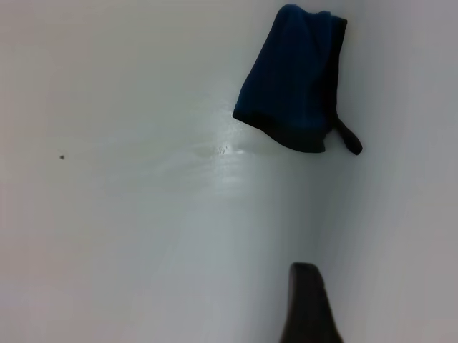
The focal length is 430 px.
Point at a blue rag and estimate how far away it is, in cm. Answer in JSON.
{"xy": [287, 100], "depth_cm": 42.3}
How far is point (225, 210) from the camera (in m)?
0.453
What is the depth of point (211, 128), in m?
0.440
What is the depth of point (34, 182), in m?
0.456
